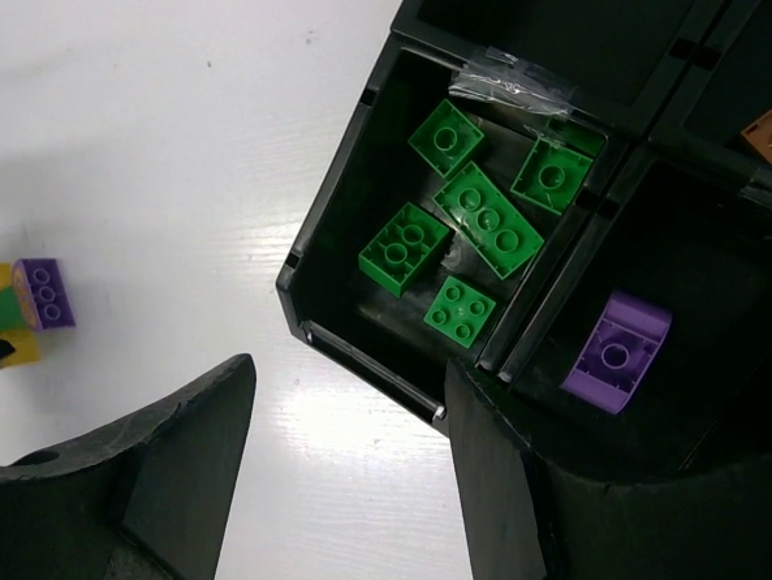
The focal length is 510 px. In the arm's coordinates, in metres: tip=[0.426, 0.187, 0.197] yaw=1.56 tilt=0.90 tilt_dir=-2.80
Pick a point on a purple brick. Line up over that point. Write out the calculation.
Purple brick: pixel (625, 340)
Spot straight below the gripper: (466, 326)
Offset right in the image ≈ 0.082 m
Offset up in the image ≈ -0.005 m
Image right, in the arm's axes = (cos(yaw), sin(yaw)) = (cos(1.56), sin(1.56)) = (0.011, 1.000)
Image up, in the arm's axes = (-sin(yaw), cos(yaw)) = (-1.000, 0.011)
Move = offset right × image right + offset up × image up = 0.082 × (0.011, 1.000) + (-0.005) × (-1.000, 0.011) = (0.006, 0.082) m
Goal = tip + move = (0.426, 0.187) + (0.006, 0.082) = (0.432, 0.269) m
Distance to move = √(0.006² + 0.082²) = 0.082 m
Already lined up (within 0.02 m)? 0.082 ≥ 0.02, so no
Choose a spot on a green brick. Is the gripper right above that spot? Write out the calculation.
Green brick: pixel (483, 214)
Spot straight below the gripper: (466, 326)
Offset right in the image ≈ 0.007 m
Offset up in the image ≈ 0.063 m
Image right, in the arm's axes = (cos(yaw), sin(yaw)) = (cos(1.56), sin(1.56)) = (0.011, 1.000)
Image up, in the arm's axes = (-sin(yaw), cos(yaw)) = (-1.000, 0.011)
Move = offset right × image right + offset up × image up = 0.007 × (0.011, 1.000) + 0.063 × (-1.000, 0.011) = (-0.063, 0.008) m
Goal = tip + move = (0.426, 0.187) + (-0.063, 0.008) = (0.363, 0.195) m
Distance to move = √((-0.063)² + 0.008²) = 0.064 m
Lined up (within 0.02 m)? 0.064 ≥ 0.02, so no
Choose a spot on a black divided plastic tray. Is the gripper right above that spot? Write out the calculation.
Black divided plastic tray: pixel (672, 240)
Spot straight below the gripper: (466, 326)
Offset right in the image ≈ 0.104 m
Offset up in the image ≈ 0.046 m
Image right, in the arm's axes = (cos(yaw), sin(yaw)) = (cos(1.56), sin(1.56)) = (0.011, 1.000)
Image up, in the arm's axes = (-sin(yaw), cos(yaw)) = (-1.000, 0.011)
Move = offset right × image right + offset up × image up = 0.104 × (0.011, 1.000) + 0.046 × (-1.000, 0.011) = (-0.045, 0.105) m
Goal = tip + move = (0.426, 0.187) + (-0.045, 0.105) = (0.381, 0.292) m
Distance to move = √((-0.045)² + 0.105²) = 0.114 m
Lined up (within 0.02 m)? 0.114 ≥ 0.02, so no
